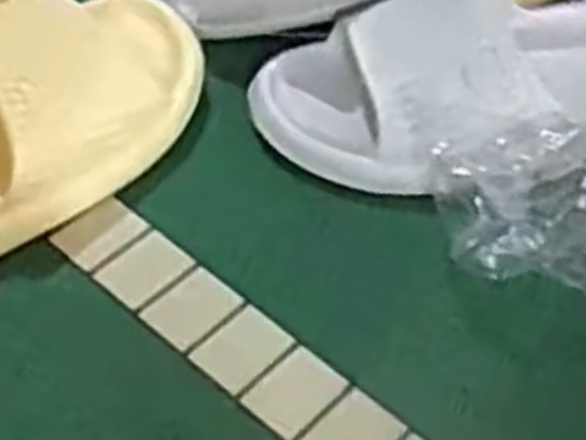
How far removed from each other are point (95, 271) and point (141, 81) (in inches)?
3.78

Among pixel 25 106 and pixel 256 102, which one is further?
pixel 256 102

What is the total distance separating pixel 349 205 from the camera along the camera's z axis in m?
0.56

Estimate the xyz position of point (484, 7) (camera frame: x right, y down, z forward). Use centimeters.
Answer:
(9.5, -10.5, 55.2)

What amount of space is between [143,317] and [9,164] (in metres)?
0.09

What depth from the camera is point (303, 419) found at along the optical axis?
466mm

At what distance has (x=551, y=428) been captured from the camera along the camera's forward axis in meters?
0.48

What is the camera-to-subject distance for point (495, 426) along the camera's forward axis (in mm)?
482

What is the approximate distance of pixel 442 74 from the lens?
53.9cm

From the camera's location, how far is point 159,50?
1.833ft

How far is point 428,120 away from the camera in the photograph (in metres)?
0.54

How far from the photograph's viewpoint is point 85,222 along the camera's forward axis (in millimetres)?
529

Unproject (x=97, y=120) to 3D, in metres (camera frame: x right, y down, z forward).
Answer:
(-0.091, -0.046, 0.523)

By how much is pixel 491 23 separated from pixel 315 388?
7.90 inches

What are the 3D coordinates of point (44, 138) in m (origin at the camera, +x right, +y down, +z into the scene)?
(-0.111, -0.037, 0.505)

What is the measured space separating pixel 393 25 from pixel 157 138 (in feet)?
0.42

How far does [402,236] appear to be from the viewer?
54.1cm

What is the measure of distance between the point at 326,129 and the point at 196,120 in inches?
2.63

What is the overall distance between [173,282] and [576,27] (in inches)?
10.11
